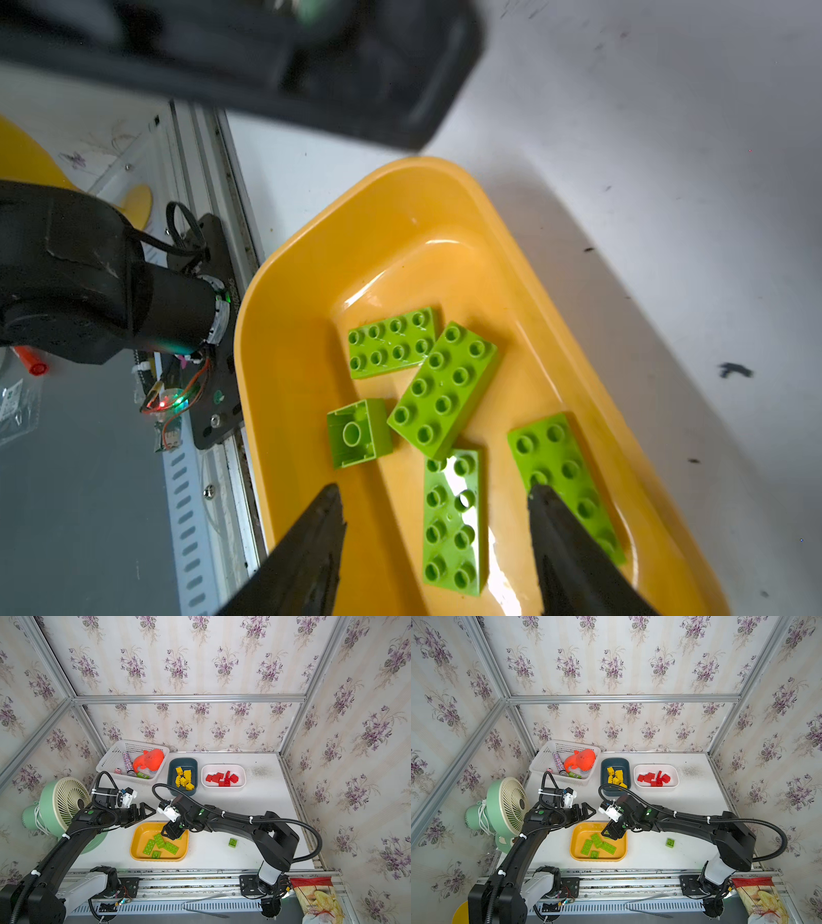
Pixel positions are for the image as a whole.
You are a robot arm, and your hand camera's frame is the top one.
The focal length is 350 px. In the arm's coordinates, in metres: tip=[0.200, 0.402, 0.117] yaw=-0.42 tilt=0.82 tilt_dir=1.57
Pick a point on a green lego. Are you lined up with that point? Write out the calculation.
Green lego: pixel (452, 521)
Where the gripper would land if lowered straight down: (503, 458)
Error right in the picture: about -0.028 m
Error up in the picture: about -0.031 m
Picture right, in the arm's axes = (cos(yaw), sin(yaw)) = (cos(-0.42), sin(-0.42)) = (0.913, -0.408)
Picture up, in the arm's axes = (-sin(yaw), cos(yaw)) = (0.408, 0.913)
Move = error right * picture right + error up * picture up = -0.028 * (0.913, -0.408) + (-0.031) * (0.408, 0.913) = (-0.038, -0.017) m
Goal = tip + move = (0.200, 0.402) + (-0.038, -0.017) = (0.162, 0.385) m
Length of the move = sqrt((-0.038)^2 + (-0.017)^2) = 0.042 m
Lined up (within 0.02 m)? 0.042 >= 0.02, so no
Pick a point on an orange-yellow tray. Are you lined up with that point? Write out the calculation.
Orange-yellow tray: pixel (306, 298)
Where the gripper would land if lowered straight down: (503, 458)
Error right in the picture: about -0.120 m
Error up in the picture: about 0.089 m
Picture right, in the arm's axes = (cos(yaw), sin(yaw)) = (cos(-0.42), sin(-0.42)) = (0.913, -0.408)
Picture up, in the arm's axes = (-sin(yaw), cos(yaw)) = (0.408, 0.913)
Move = error right * picture right + error up * picture up = -0.120 * (0.913, -0.408) + 0.089 * (0.408, 0.913) = (-0.073, 0.130) m
Goal = tip + move = (0.200, 0.402) + (-0.073, 0.130) = (0.127, 0.532) m
Length of the move = sqrt((-0.073)^2 + 0.130^2) = 0.149 m
Lined up (within 0.02 m)? 0.149 >= 0.02, so no
